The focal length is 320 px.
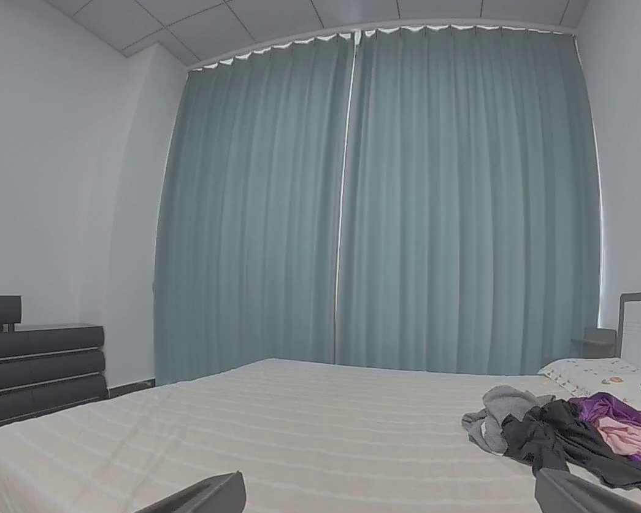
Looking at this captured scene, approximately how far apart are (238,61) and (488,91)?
83.68 inches

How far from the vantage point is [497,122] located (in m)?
1.867

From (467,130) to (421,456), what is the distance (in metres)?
2.014

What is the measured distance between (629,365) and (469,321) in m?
0.926

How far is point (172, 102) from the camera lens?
9.255ft

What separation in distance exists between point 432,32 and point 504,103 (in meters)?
0.831

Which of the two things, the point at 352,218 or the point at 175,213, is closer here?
the point at 352,218

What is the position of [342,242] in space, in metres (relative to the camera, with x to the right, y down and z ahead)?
(0.140, -0.096, 2.087)

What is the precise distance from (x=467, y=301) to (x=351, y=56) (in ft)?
6.674

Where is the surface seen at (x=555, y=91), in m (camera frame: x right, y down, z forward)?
(1.527, -1.240, 1.752)

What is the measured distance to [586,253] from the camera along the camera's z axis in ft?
5.082

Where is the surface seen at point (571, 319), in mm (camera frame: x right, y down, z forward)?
(1527, 329, 1530)

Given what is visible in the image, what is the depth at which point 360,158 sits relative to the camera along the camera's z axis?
7.044 ft

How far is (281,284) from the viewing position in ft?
7.193

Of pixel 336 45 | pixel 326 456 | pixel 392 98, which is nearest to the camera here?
pixel 326 456

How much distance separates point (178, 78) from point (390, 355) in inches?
121.10

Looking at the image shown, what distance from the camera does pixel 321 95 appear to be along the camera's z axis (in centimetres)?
235.0

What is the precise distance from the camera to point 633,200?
1.159 metres

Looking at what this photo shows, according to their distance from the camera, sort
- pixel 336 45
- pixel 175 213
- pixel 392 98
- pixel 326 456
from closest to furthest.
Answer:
pixel 326 456 → pixel 392 98 → pixel 336 45 → pixel 175 213

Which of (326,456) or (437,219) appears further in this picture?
(437,219)

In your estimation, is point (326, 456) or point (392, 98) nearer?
point (326, 456)

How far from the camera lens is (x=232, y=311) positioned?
2.311m

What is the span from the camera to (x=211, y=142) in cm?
266.6
